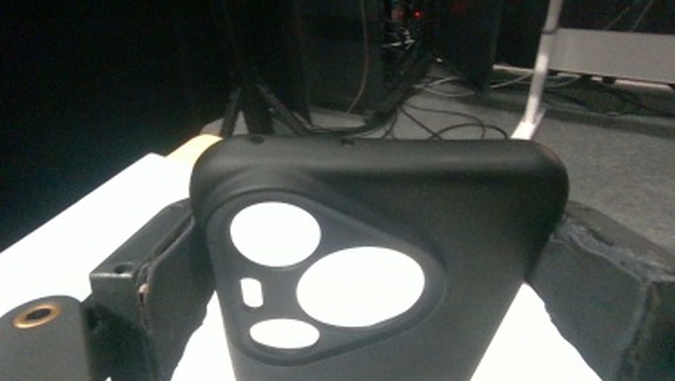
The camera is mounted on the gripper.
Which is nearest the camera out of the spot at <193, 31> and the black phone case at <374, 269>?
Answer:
the black phone case at <374, 269>
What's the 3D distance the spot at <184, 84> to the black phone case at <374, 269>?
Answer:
approx. 1.5 metres
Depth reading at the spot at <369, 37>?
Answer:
approx. 1.4 metres
